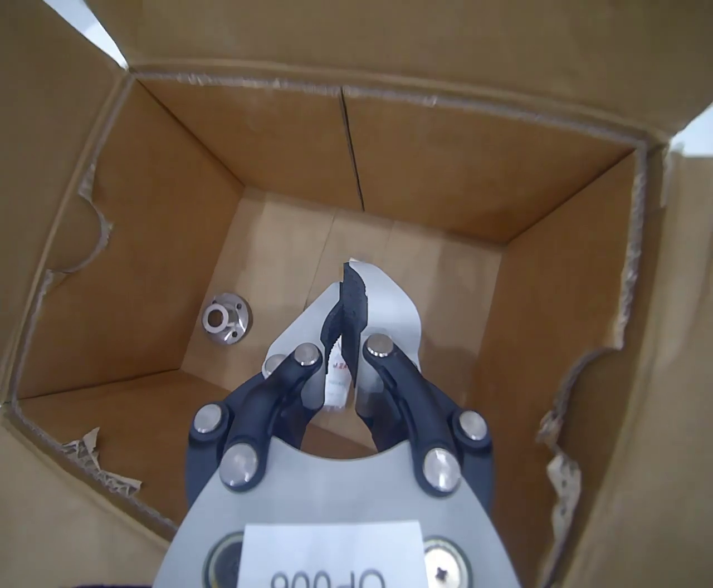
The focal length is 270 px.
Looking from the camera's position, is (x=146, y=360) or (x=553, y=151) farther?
(x=146, y=360)

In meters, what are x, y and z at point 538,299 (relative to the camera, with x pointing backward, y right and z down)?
(-0.168, 0.124, 0.009)

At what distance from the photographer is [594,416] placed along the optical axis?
101 mm

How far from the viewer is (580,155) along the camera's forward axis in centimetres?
12.2

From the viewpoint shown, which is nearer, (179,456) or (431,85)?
(431,85)

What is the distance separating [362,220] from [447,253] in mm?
94

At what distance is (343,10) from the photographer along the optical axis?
0.101 meters

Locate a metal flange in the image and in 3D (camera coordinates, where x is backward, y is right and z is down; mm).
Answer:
(225, 318), at (-271, -124, 33)

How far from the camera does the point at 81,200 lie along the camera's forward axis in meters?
0.158

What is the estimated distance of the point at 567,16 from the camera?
79 millimetres

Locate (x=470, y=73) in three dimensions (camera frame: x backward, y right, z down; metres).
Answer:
(-0.108, 0.053, -0.091)

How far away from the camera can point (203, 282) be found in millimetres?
294

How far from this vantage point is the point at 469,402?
0.776 ft

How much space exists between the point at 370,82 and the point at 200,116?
5.41 inches

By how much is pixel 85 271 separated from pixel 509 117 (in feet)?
0.878

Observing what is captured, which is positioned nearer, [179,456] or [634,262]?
[634,262]

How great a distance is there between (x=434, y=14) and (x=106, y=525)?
256mm

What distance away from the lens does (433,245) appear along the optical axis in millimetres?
270
